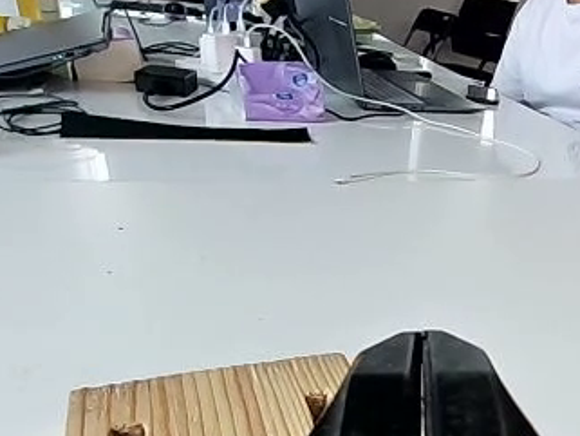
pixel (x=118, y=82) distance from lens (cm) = 96.2
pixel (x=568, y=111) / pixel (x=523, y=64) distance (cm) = 16.9
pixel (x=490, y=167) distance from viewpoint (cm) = 70.2
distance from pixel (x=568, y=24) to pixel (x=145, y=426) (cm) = 118.6
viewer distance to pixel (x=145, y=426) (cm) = 25.2
